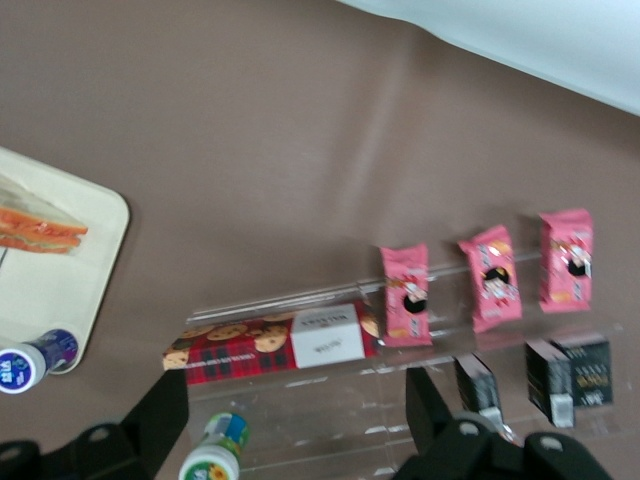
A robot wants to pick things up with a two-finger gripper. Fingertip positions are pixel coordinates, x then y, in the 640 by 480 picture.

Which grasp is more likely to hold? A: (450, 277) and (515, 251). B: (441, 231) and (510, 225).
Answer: A

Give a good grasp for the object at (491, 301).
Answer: [[452, 287], [520, 281]]

